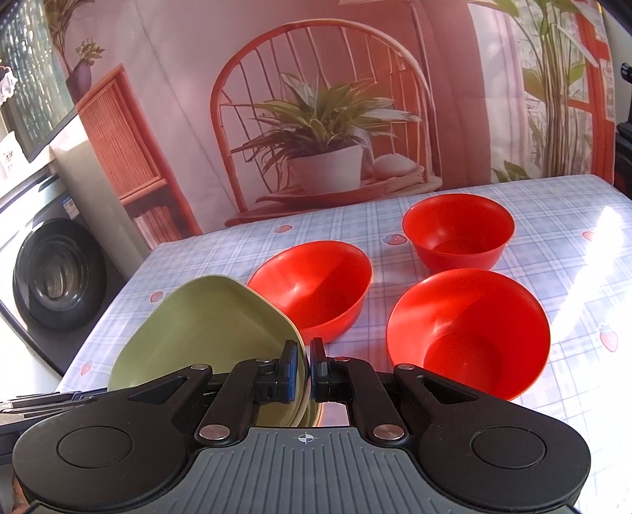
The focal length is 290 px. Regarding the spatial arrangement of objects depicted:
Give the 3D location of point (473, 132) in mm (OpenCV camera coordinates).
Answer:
(318, -270, 438)

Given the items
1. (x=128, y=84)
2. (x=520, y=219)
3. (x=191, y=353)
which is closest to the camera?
(x=191, y=353)

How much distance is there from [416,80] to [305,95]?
0.195 meters

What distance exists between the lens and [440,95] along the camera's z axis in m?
0.405

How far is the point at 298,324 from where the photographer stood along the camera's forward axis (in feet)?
0.940

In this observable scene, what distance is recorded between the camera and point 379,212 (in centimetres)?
41.4

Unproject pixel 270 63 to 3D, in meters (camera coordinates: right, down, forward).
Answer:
(-0.056, -0.361, 0.405)

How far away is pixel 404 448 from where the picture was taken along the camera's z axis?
5.1 cm

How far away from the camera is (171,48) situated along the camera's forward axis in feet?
1.261

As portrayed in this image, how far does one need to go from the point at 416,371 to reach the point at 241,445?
0.058m

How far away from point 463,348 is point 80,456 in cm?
23.9

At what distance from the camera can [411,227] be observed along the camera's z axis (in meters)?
0.285

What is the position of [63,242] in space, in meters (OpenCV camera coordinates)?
(-1.058, -0.148, 0.976)

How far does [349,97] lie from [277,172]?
0.201 m

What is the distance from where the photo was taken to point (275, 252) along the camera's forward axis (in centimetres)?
40.7

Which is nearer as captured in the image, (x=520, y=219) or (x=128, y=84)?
(x=520, y=219)

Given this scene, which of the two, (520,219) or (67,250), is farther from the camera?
(67,250)

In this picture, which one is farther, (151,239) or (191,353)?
(151,239)

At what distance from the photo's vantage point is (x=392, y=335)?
18.9 centimetres

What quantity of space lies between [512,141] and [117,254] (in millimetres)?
1576

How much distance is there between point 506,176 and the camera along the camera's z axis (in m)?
0.473

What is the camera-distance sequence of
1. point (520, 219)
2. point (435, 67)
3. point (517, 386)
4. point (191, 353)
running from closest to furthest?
point (517, 386), point (191, 353), point (520, 219), point (435, 67)

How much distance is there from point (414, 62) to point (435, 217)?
0.994ft
